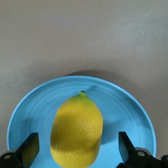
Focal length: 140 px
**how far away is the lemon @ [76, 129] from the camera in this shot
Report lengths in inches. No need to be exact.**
5 in.

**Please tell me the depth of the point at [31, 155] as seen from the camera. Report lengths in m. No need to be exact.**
0.13 m.

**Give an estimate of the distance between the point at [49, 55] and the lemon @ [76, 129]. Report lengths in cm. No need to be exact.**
10 cm.

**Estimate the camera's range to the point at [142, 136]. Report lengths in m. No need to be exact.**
0.17 m.

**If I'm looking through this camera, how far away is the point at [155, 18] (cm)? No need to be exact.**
16 cm.

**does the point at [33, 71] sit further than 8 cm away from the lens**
Yes.

